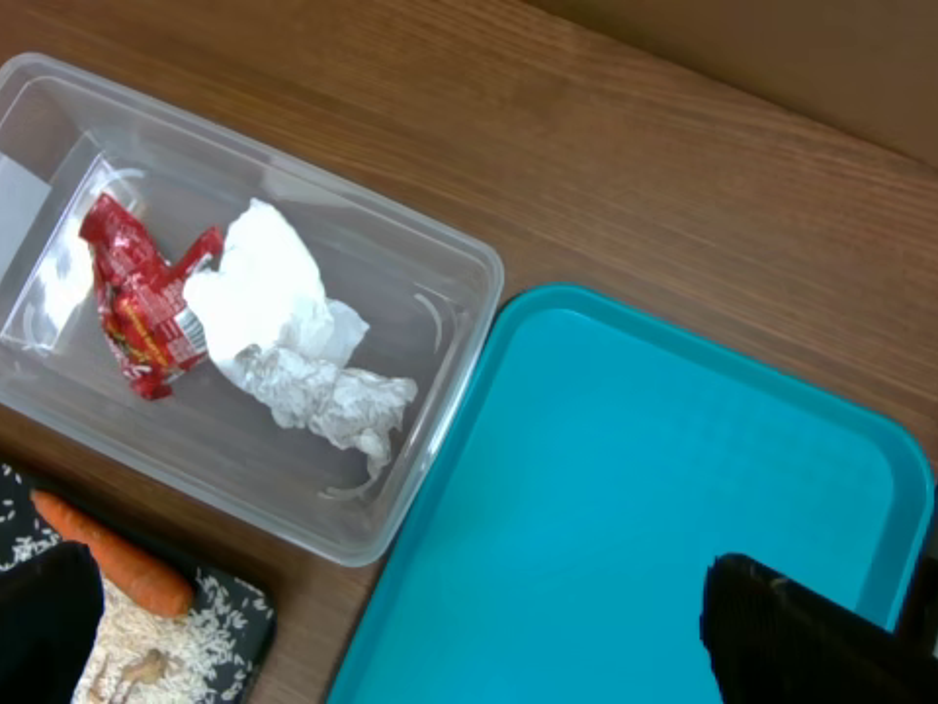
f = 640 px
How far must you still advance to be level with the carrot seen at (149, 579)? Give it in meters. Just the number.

0.22

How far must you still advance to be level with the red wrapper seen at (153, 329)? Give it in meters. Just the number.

0.30

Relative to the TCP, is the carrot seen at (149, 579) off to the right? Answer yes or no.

no

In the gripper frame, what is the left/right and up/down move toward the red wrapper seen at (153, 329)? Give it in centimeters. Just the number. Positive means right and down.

-16, 9

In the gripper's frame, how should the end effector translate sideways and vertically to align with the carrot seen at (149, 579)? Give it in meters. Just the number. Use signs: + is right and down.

-0.16, 0.23

